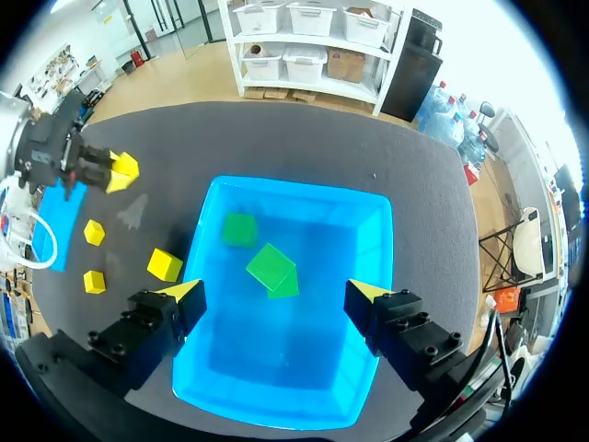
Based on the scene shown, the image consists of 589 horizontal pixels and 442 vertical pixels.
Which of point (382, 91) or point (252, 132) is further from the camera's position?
point (382, 91)

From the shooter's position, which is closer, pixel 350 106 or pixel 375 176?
pixel 375 176

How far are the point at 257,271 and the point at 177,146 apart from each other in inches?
10.75

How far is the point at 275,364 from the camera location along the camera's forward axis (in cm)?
16.8

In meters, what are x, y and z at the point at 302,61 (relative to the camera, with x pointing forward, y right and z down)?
(0.998, 0.129, -1.030)

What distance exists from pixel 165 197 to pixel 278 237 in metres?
0.183

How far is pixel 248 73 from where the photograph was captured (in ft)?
4.005

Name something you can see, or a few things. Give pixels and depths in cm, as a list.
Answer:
- bin (377,212): 16.7 cm

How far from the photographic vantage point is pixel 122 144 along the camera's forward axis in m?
0.319

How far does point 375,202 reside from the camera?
0.159 m

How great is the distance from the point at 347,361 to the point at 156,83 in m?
3.006

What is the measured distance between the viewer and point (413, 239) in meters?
0.214

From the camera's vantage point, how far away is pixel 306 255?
0.210 meters

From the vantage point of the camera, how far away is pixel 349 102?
128.6 cm

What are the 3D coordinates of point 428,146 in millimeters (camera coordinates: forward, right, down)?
(266, 266, -125)

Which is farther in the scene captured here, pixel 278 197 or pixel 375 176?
pixel 375 176

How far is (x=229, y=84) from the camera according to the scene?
1518mm

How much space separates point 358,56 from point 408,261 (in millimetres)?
1440
